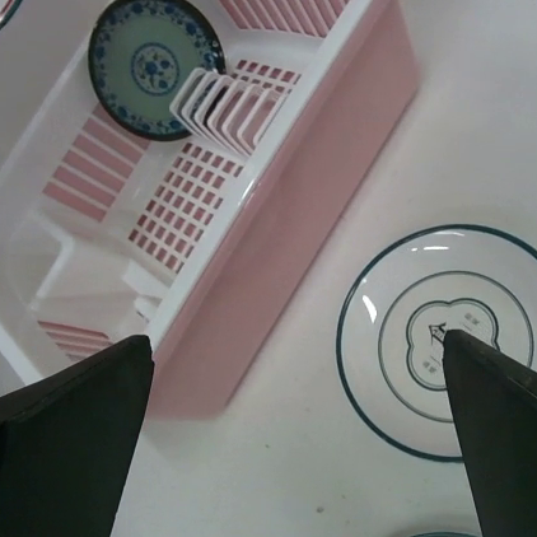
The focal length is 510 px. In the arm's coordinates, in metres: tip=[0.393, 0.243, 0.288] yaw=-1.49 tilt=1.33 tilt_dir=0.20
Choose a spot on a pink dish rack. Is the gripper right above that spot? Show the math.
Pink dish rack: at (302, 131)
Spot straight below the gripper: (463, 438)
Offset right in the image ≈ -0.056 m
Offset up in the image ≈ 0.187 m
Image right, in the arm's axes = (cos(yaw), sin(yaw)) = (cos(-1.49), sin(-1.49)) = (0.081, -0.997)
Image up, in the arm's axes = (-sin(yaw), cos(yaw)) = (0.997, 0.081)
Move = offset right × image right + offset up × image up = -0.056 × (0.081, -0.997) + 0.187 × (0.997, 0.081) = (0.182, 0.071) m
New position = tip + move = (0.393, 0.243) + (0.182, 0.071) = (0.575, 0.314) m
Distance to move = √(0.182² + 0.071²) = 0.195 m
Lined up (within 0.02 m)? 0.195 ≥ 0.02, so no
